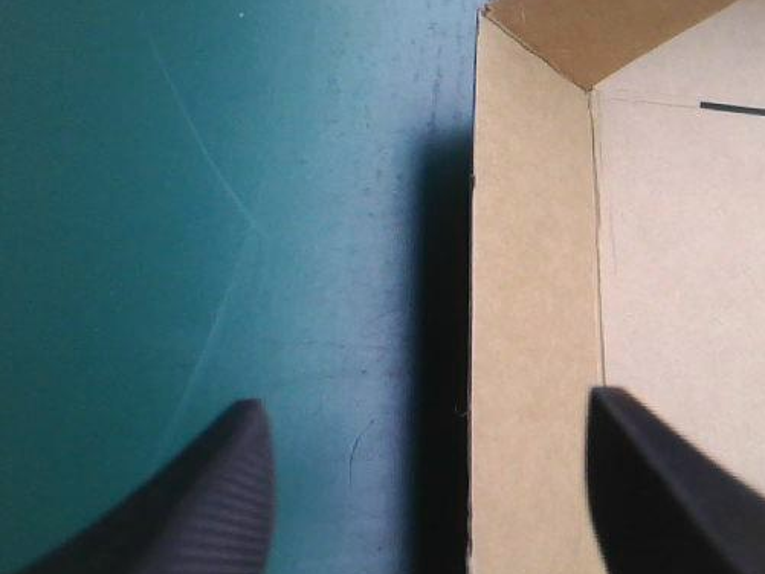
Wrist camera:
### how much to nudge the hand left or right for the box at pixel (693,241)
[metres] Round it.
right 0.13

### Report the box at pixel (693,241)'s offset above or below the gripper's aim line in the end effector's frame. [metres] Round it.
down 0.05

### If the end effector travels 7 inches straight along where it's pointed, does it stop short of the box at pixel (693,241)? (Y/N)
Y

